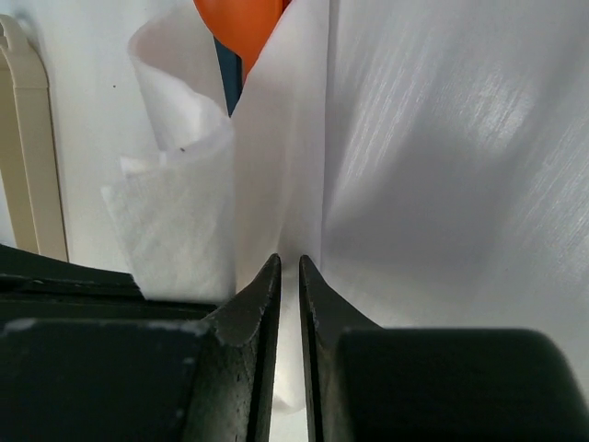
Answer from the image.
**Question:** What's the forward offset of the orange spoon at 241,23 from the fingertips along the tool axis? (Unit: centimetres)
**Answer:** 4.6 centimetres more.

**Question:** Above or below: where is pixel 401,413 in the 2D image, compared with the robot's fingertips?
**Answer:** Pixel 401,413 appears below the robot's fingertips in the 2D image.

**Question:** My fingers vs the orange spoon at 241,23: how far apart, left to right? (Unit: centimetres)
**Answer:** My estimate is 1.6 centimetres to the left.

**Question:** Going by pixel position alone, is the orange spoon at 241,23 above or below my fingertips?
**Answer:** The orange spoon at 241,23 appears above the fingertips in the picture.

